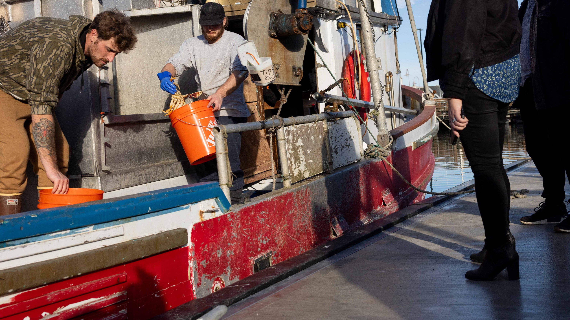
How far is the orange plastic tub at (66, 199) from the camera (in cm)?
314.6
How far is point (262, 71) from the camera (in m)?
4.29
